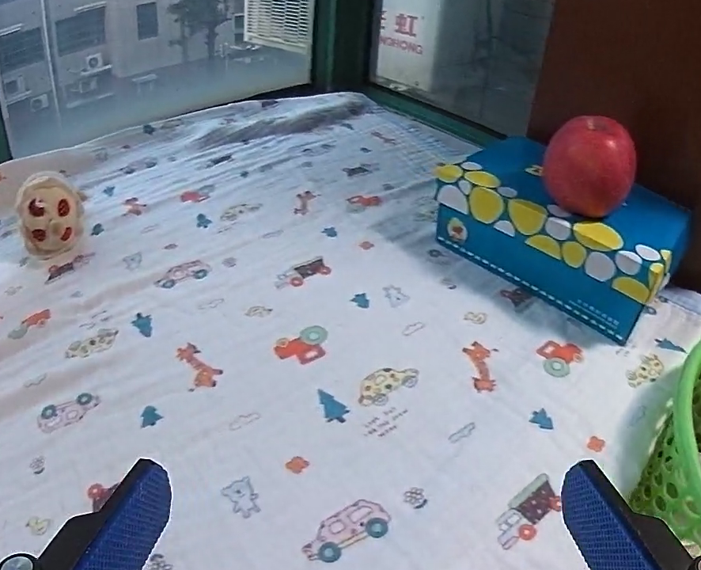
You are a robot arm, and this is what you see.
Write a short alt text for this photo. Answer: Robot gripper over a patterned cloth by a window
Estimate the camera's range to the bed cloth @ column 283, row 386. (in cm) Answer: 34.8 cm.
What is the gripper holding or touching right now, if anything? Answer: The gripper is open and isn't holding anything.
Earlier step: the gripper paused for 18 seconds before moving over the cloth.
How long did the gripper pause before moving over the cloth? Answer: 18 seconds
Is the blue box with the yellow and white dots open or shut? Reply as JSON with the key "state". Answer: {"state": "shut"}
